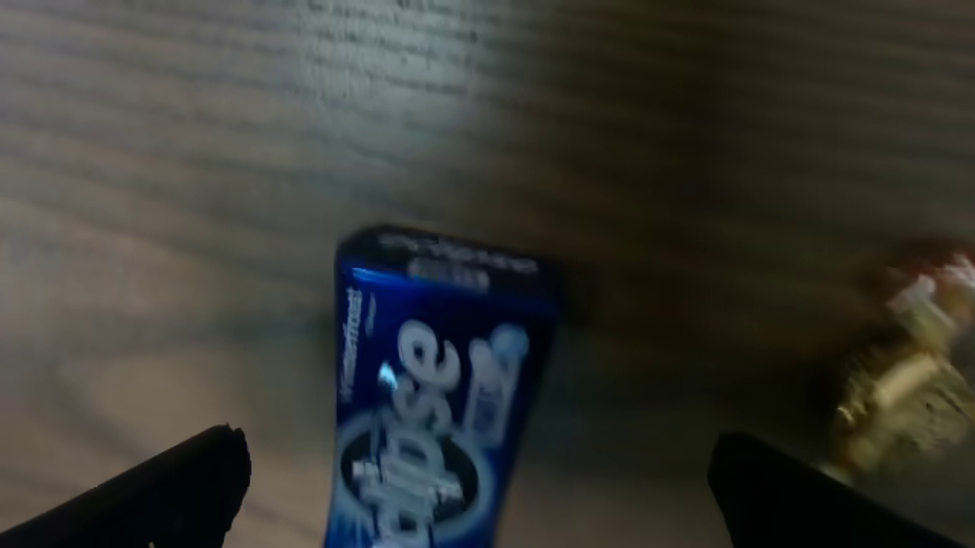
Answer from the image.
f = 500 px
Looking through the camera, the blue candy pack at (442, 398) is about 3in away.
